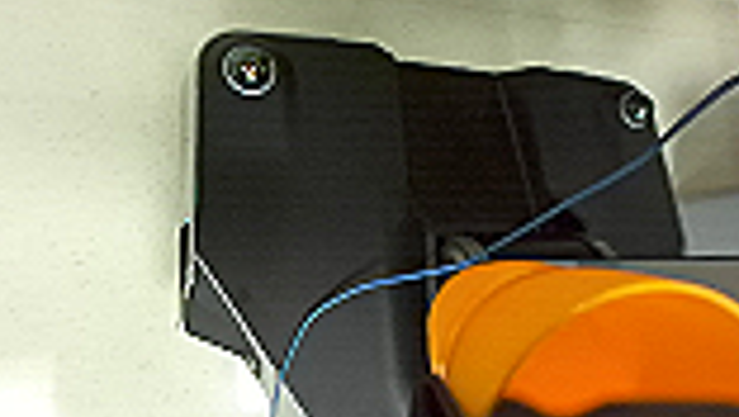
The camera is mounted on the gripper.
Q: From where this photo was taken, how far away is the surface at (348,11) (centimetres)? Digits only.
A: 82.5
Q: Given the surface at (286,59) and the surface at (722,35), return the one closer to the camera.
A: surface at (286,59)
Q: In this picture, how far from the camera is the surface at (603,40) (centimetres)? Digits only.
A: 103.0
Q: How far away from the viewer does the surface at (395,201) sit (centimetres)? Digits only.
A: 46.5
